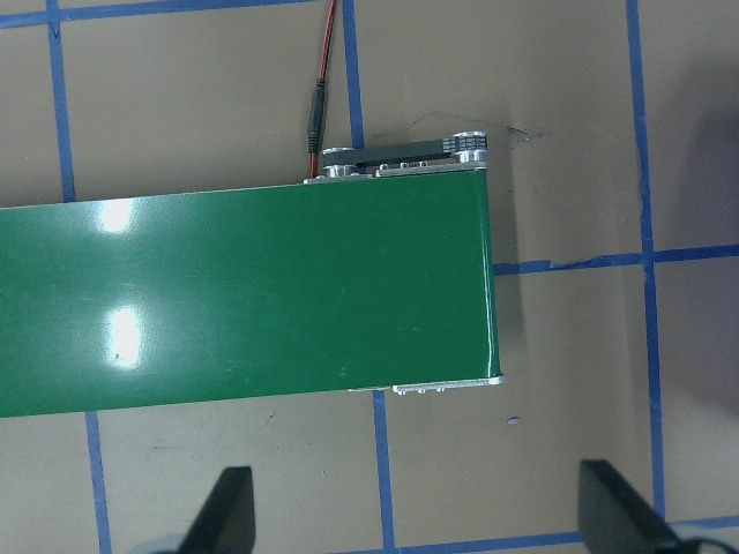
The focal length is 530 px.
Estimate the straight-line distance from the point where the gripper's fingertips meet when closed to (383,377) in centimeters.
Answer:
22.7

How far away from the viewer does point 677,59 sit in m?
0.443

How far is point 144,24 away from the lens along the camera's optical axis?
434mm

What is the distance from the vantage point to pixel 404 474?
459 mm

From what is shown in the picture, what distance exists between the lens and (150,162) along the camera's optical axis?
440 mm

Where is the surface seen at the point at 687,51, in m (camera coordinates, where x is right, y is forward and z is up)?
(0.260, 0.443, 0.186)

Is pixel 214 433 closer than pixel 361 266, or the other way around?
pixel 361 266

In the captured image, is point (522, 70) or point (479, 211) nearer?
point (479, 211)

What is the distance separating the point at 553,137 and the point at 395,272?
186 millimetres

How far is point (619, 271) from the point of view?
0.453 m

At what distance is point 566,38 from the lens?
1.446 ft

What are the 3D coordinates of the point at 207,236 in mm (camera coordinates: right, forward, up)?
(-120, 379, 27)

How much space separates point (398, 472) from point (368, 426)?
0.048 meters

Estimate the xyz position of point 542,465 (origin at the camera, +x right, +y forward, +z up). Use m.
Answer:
(0.143, 0.461, -0.166)

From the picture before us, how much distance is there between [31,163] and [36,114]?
4.0cm

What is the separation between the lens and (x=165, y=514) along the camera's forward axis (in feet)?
1.499

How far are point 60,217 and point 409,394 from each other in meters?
0.299

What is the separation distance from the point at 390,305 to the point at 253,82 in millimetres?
219

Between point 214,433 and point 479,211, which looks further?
point 214,433

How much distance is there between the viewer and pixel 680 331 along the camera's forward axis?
0.457 m

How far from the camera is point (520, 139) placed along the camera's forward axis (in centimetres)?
44.5

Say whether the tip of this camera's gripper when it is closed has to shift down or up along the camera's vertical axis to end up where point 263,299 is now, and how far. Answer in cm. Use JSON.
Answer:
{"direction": "up", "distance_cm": 4.1}

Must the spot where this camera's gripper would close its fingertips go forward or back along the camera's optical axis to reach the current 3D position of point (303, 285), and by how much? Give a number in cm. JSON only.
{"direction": "forward", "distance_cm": 22.2}

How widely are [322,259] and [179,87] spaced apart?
19.7cm

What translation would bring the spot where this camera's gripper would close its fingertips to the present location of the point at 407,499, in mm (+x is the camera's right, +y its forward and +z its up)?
(15, 300, -135)
